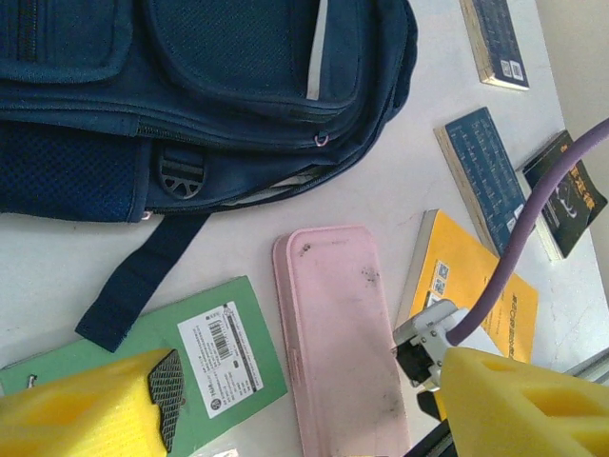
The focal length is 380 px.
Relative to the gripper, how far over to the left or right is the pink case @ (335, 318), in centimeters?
2.0 centimeters right, approximately.

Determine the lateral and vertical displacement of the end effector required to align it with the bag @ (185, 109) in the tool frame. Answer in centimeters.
Shift 7.3 centimeters left and 4.0 centimeters up.

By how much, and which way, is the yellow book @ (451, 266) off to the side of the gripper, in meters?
About 0.151 meters right.

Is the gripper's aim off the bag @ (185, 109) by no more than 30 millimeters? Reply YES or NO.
NO

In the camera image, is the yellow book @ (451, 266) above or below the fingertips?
In the camera image, the yellow book @ (451, 266) is above the fingertips.

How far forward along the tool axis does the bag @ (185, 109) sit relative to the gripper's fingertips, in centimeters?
Approximately 15.7 centimeters.

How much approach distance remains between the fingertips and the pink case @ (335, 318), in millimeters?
Approx. 158 millimeters.

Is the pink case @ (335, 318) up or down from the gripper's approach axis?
It's down.

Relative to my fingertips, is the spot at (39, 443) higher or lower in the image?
The spot at (39, 443) is lower in the image.

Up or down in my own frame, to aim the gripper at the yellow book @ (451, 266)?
It's down.

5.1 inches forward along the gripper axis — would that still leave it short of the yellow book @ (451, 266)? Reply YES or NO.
YES

